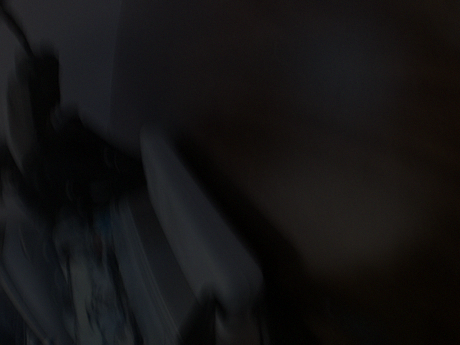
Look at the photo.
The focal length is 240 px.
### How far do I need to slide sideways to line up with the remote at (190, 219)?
left: 0.019 metres

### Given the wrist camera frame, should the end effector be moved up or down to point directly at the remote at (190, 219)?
up

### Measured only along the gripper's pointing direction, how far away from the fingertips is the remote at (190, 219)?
about 0.017 metres

